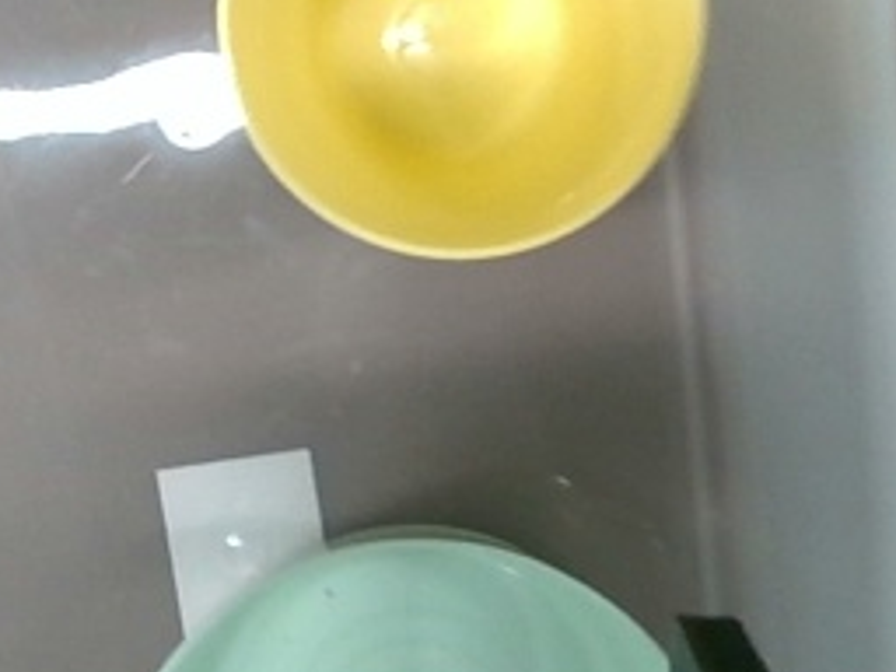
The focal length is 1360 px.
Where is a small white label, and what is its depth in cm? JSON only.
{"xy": [236, 516], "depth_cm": 30.9}
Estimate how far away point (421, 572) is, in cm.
30.7
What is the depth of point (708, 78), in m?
0.30
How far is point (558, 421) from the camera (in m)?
0.30
